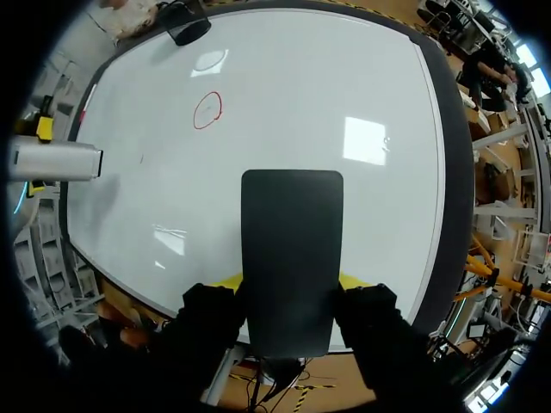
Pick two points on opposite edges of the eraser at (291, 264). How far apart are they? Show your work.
Actual size ≈ 4.9 cm
Edges: (242, 264), (340, 265)
Apparent size = sqrt((340 - 242)^2 + (265 - 264)^2) = 98 px
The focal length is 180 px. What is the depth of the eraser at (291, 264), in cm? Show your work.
Distance from the camera = focal length * actual size / apparent size = 180 * 4.9 / 98 = 9.0 cm
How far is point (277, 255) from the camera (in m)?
0.09
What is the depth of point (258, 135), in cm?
19.9
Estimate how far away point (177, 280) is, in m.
0.21
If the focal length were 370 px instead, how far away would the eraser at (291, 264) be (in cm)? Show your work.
Distance from the camera = focal length * actual size / apparent size = 370 * 4.9 / 98 = 18.5 cm
